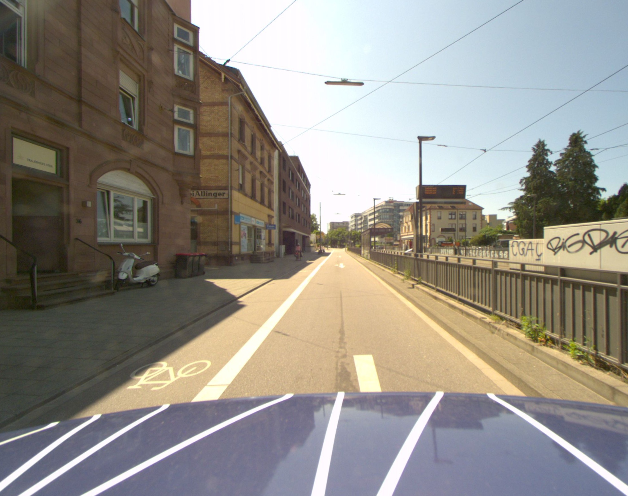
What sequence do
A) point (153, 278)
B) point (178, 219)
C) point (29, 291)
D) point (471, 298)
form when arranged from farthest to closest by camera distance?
point (178, 219) → point (153, 278) → point (29, 291) → point (471, 298)

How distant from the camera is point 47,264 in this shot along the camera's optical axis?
27.6ft

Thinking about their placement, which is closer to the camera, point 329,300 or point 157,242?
point 329,300

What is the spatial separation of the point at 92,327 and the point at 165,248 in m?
7.04

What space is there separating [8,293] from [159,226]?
5.70 meters

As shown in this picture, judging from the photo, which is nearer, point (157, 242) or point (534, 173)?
point (157, 242)

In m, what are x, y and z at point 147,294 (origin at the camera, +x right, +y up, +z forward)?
(-5.13, -1.44, 9.66)

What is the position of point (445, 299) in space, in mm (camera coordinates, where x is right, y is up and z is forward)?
(3214, -1269, 6844)

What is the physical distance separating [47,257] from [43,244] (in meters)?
0.36

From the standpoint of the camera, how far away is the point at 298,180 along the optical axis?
52.4 metres

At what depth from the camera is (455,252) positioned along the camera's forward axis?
32.6 metres

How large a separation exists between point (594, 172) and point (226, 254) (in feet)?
148

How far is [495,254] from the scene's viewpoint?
952 inches

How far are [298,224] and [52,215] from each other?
143 feet

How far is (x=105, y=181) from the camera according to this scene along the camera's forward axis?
989 centimetres

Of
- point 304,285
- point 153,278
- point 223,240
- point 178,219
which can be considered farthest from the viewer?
point 223,240

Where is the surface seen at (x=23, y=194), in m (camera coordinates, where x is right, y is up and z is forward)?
(-7.54, 1.40, 8.42)

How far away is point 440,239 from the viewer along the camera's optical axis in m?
66.0

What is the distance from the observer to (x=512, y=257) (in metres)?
4.02

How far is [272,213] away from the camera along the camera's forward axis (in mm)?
32090

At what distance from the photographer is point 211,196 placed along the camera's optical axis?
67.9 feet

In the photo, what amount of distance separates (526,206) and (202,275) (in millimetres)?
43243

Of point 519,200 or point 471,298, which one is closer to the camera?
point 471,298
